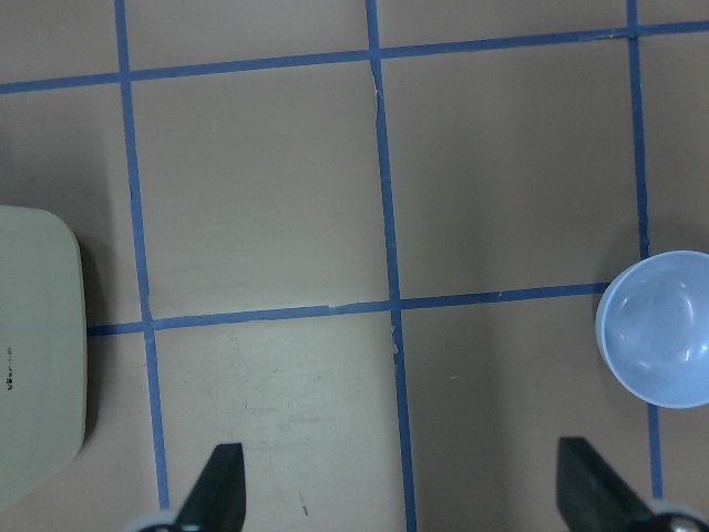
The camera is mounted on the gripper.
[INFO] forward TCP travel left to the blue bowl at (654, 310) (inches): 12.8
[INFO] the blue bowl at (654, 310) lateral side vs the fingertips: right
